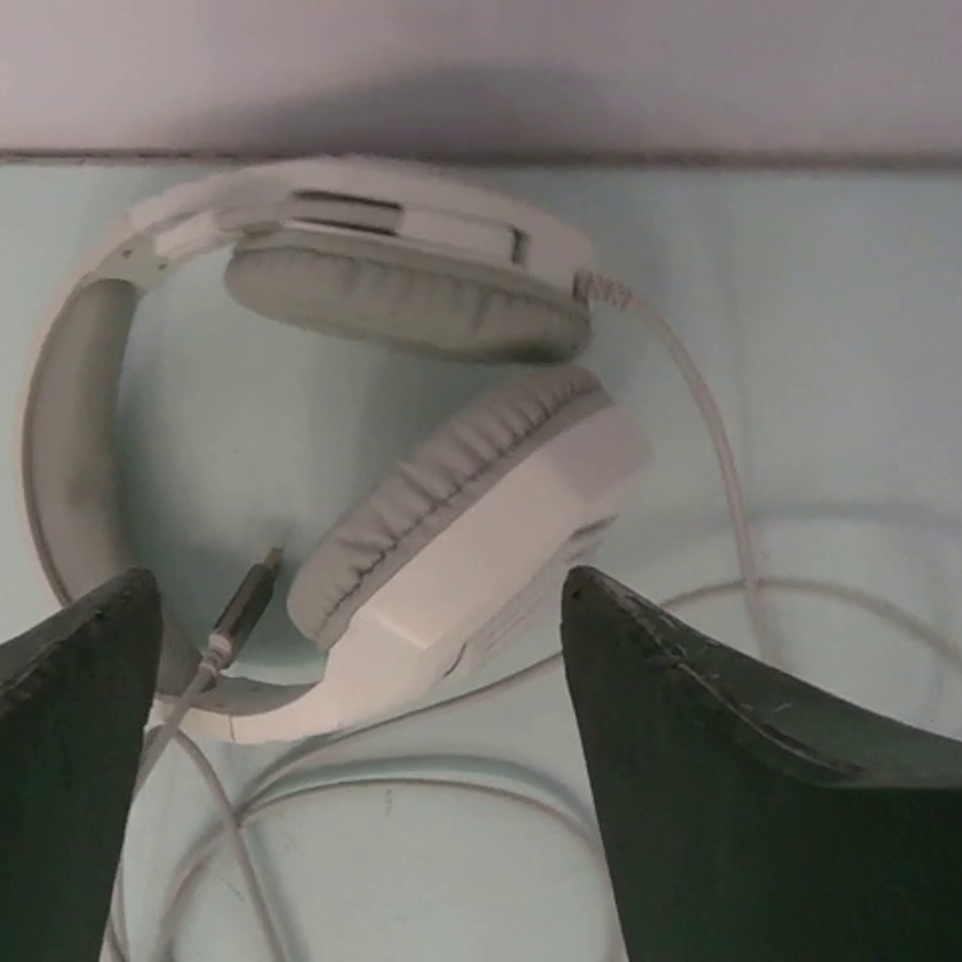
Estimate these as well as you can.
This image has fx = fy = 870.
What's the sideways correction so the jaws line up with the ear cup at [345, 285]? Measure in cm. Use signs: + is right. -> -0.4
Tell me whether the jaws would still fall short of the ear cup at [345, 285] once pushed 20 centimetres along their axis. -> No.
